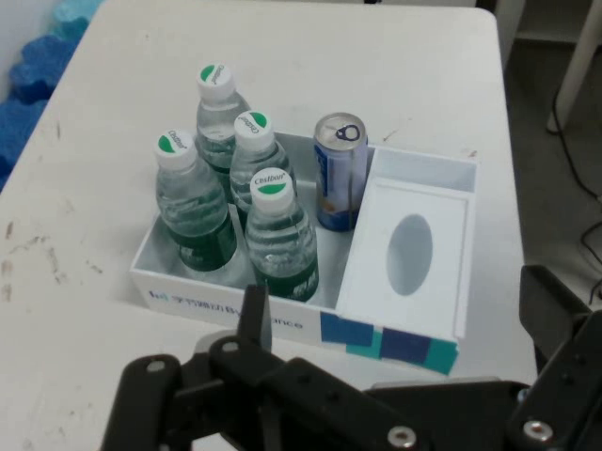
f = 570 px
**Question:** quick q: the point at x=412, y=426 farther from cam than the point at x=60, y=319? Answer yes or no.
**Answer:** no

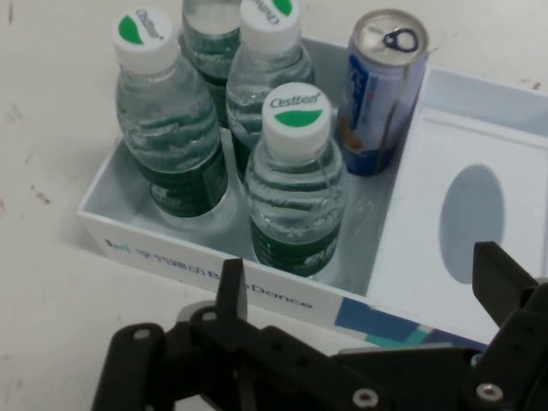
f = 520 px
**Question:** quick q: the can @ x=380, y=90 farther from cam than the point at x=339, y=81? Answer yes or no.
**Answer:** no

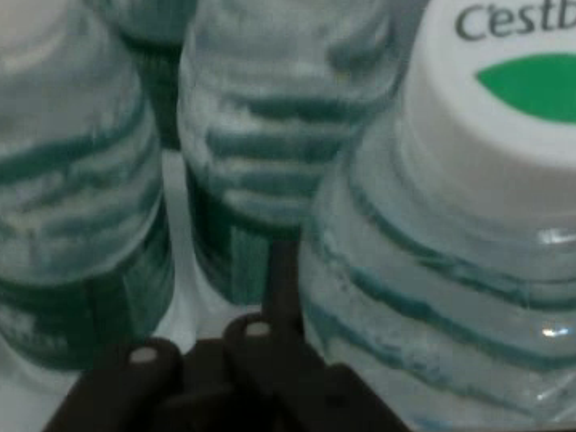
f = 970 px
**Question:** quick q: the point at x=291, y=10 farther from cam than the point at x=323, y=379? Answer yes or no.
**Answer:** yes

